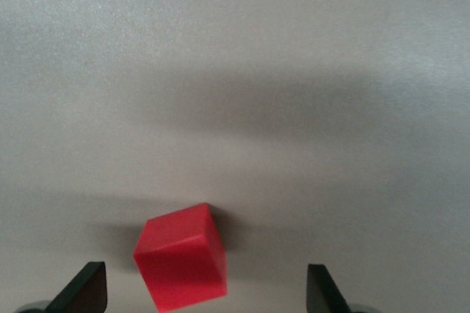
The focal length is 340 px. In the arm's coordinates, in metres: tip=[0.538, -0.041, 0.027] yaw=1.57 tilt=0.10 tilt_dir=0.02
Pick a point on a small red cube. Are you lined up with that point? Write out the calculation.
Small red cube: at (180, 259)
Where the gripper would land: (207, 285)
Offset right in the image ≈ -0.011 m
Offset up in the image ≈ 0.017 m
Image right, in the arm's axes = (cos(yaw), sin(yaw)) = (cos(1.57), sin(1.57)) = (0.001, 1.000)
Image up, in the arm's axes = (-sin(yaw), cos(yaw)) = (-1.000, 0.001)
Move = offset right * image right + offset up * image up = -0.011 * (0.001, 1.000) + 0.017 * (-1.000, 0.001) = (-0.017, -0.011) m
Target = tip + move = (0.538, -0.041) + (-0.017, -0.011) = (0.521, -0.052) m
Length of the move = sqrt((-0.017)^2 + (-0.011)^2) = 0.02025 m
Lined up (within 0.02 m)? 0.02025 >= 0.02, so no
